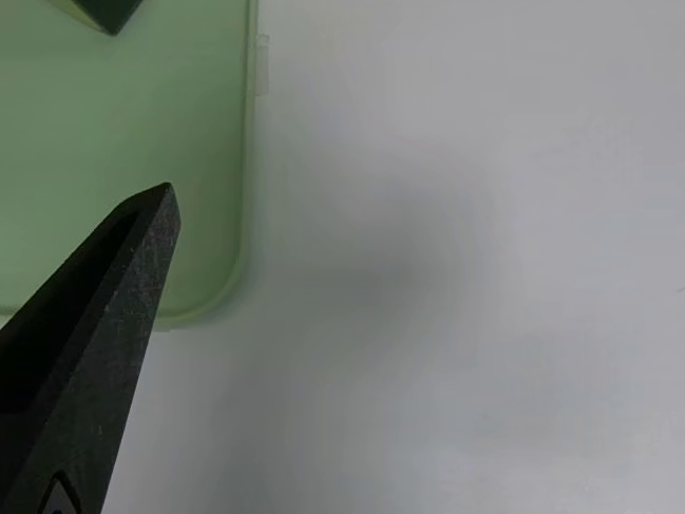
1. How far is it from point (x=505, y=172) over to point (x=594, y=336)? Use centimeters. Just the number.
8.2
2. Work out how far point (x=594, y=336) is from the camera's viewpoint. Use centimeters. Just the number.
29.0
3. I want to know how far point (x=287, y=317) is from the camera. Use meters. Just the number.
0.309
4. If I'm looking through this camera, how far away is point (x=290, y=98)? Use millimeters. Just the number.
325
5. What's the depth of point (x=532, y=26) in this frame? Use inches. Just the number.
12.4
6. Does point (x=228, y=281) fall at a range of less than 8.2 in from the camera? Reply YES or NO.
NO
